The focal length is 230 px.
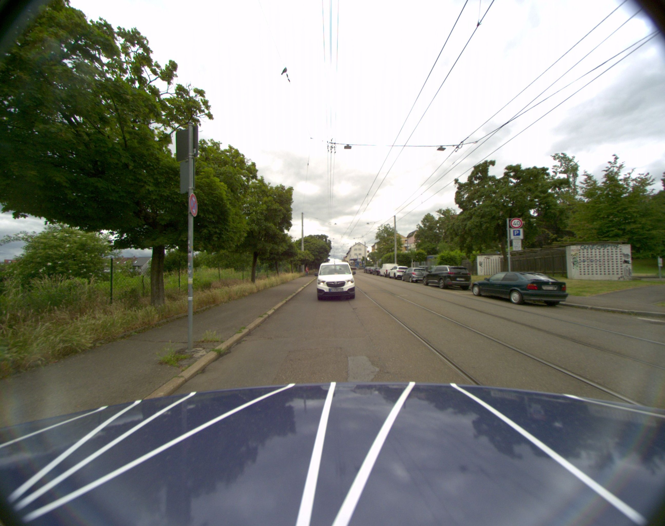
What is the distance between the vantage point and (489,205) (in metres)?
16.1

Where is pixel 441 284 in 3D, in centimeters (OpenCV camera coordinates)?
(760, 132, 1650)

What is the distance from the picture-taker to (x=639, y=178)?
71.7ft

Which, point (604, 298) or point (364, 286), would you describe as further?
point (364, 286)

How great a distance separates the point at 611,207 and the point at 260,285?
105 ft

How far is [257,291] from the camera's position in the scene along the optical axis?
13.8 metres

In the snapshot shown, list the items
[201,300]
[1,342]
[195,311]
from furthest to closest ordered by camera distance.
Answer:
[201,300], [195,311], [1,342]

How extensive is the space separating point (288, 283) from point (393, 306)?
12.8 meters

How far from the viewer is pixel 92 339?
4.46 meters

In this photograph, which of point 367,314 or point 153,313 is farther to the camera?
point 367,314

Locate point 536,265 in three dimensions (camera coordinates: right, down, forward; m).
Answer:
(17.97, 0.01, 20.68)

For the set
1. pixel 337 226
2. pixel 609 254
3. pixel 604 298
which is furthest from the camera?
pixel 337 226

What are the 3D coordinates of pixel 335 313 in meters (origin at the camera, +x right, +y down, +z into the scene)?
(0.07, 1.87, 9.16)

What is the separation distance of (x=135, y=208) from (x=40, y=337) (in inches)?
123

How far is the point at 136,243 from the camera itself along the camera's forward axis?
22.6ft

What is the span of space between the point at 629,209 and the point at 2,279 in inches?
1531

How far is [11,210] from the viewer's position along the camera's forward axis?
466 cm

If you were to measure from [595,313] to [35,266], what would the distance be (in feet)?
88.0

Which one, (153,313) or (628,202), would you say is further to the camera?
(628,202)

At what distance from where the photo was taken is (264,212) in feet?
37.6

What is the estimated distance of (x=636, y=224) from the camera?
20684 mm

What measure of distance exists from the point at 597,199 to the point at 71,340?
1458 inches

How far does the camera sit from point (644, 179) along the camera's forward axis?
71.0 feet
